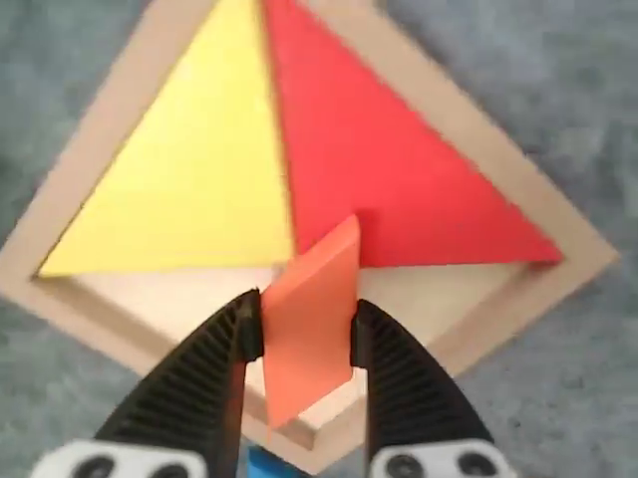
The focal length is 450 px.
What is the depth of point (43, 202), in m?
0.116
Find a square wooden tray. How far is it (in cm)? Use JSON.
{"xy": [480, 121], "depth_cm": 10.6}
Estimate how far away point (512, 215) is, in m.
0.115
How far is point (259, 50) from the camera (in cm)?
9.8
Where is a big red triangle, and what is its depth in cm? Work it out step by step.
Position in the image: (379, 169)
Edges: (297, 253), (423, 120)
Span in pixels = √((423 - 297)² + (253 - 120)²) = 183 px
True span ≈ 4.6 cm
Distance from the camera = focal length × true span / span in pixels = 450 × 4.6 / 183 = 11.3 cm
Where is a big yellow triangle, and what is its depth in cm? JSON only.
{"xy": [189, 189], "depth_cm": 11.3}
